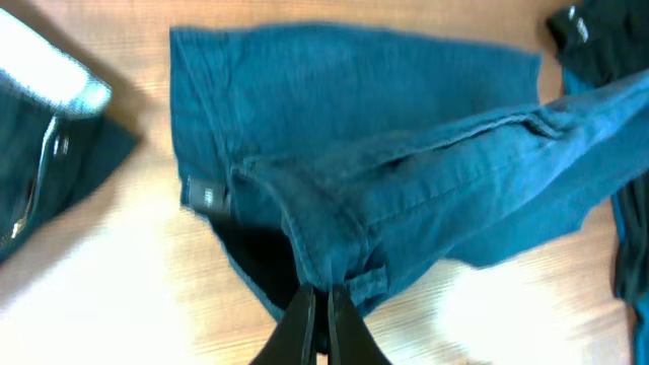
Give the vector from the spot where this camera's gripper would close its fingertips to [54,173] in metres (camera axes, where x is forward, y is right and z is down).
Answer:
(0.133, -0.189, -0.041)

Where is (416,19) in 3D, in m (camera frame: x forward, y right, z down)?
(0.418, 0.117, -0.209)

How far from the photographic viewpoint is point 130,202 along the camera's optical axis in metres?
0.30

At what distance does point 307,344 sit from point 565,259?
542 mm

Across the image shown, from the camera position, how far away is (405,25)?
412 mm

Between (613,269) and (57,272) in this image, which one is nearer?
(57,272)

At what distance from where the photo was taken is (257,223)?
30.4 centimetres

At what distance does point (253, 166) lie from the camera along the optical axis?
301 millimetres

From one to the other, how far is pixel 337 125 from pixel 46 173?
0.794 feet

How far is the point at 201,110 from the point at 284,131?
3.10 inches

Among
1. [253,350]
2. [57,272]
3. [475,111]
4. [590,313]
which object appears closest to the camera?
[57,272]

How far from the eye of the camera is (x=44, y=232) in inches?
10.89

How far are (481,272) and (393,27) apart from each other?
0.33 m

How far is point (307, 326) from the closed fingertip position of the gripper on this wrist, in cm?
2.8

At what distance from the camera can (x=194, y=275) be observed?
31.2 cm

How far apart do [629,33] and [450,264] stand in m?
0.48

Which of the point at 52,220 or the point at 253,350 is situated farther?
the point at 253,350

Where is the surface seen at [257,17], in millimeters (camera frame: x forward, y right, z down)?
(352, -73, -178)

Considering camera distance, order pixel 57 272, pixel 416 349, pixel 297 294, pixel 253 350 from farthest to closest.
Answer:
pixel 416 349 → pixel 253 350 → pixel 57 272 → pixel 297 294

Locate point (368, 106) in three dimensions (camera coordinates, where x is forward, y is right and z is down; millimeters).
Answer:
(360, 48, -84)

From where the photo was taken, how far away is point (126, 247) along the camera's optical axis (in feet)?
0.97

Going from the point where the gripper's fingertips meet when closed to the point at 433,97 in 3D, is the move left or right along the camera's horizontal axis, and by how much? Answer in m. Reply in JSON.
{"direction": "right", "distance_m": 0.134}

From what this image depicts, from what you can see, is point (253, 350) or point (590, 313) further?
point (590, 313)

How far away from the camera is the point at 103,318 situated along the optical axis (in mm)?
285

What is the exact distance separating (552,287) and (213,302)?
0.45 metres

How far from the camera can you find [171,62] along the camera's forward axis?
0.32 m

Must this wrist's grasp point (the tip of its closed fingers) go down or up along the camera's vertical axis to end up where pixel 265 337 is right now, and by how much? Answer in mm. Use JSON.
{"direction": "down", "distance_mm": 120}
